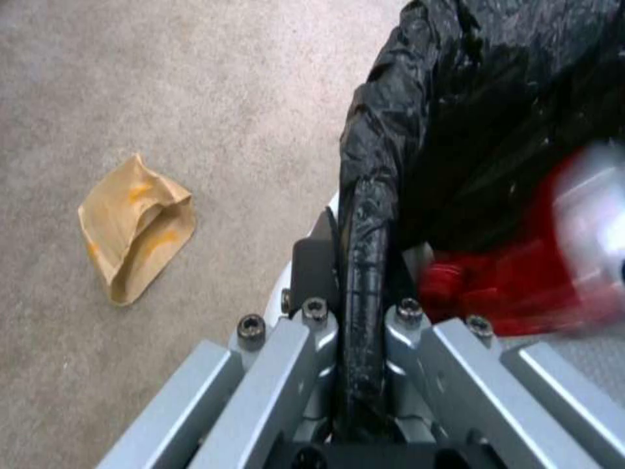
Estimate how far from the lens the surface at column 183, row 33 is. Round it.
The camera is 30 inches from the surface at column 183, row 33.
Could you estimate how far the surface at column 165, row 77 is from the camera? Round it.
I'd estimate 27 inches.
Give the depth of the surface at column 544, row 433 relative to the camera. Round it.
Estimated at 2 inches.
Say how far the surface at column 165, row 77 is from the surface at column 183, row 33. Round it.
The distance is about 5 inches.
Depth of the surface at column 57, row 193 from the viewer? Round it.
Approximately 20 inches.
